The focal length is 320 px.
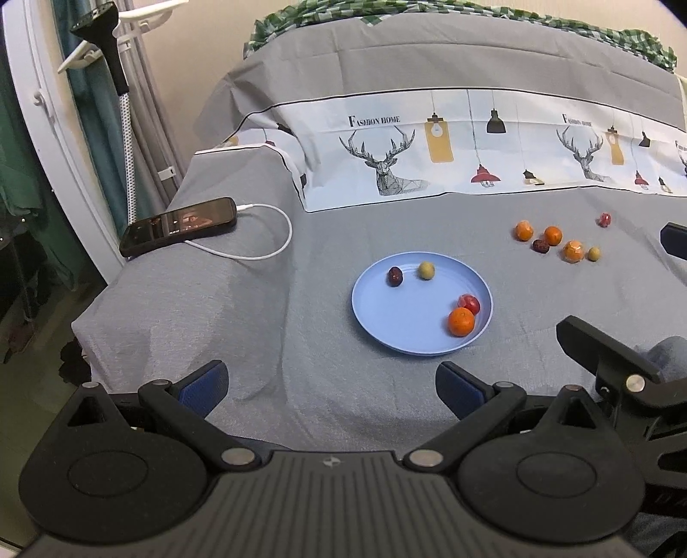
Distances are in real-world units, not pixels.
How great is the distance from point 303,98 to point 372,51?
21.7cm

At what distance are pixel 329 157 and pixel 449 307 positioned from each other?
0.489 m

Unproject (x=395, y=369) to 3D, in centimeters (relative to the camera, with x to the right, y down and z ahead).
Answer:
(7.6, 10.4, 38.5)

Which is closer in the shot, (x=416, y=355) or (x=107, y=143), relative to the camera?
(x=416, y=355)

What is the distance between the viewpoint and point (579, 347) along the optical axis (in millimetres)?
105

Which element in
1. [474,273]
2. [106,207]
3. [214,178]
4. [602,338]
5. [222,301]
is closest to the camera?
[602,338]

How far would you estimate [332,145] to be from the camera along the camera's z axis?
0.729 meters

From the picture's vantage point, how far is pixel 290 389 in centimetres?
38.4

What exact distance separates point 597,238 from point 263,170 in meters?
0.686

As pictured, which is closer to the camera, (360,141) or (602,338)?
(602,338)

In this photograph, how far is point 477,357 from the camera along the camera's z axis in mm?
375

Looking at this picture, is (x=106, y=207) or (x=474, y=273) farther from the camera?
(x=106, y=207)

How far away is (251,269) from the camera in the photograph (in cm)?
38.1

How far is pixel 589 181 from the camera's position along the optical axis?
64.4cm

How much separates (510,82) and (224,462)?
945 mm

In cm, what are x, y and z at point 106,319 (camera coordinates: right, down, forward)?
(-24.6, 3.6, 27.9)

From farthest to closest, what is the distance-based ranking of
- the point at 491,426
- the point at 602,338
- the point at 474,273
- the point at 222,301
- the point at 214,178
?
the point at 214,178 > the point at 474,273 > the point at 222,301 > the point at 602,338 > the point at 491,426

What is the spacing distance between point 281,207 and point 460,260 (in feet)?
1.038

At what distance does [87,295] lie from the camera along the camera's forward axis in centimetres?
111.4

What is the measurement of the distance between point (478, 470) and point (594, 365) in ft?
0.296

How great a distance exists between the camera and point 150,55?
741 mm

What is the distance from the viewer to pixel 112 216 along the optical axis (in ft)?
2.768

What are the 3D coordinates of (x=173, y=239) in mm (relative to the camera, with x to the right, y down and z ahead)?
(-203, -58, 364)
